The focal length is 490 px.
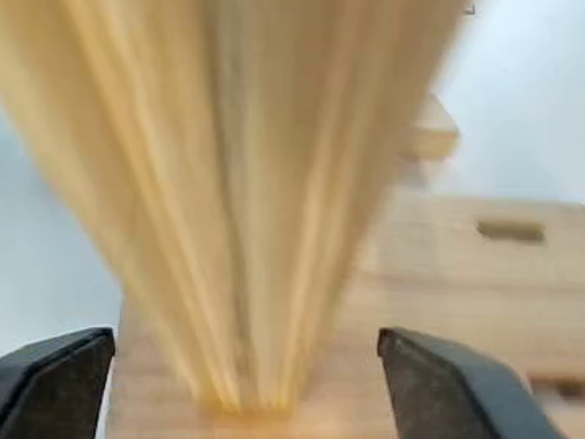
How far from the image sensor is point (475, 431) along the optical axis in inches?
2.44

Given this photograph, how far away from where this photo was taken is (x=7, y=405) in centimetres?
6.0

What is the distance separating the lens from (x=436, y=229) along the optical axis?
230 millimetres

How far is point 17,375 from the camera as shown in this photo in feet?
0.213

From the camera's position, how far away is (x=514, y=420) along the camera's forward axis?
61 mm
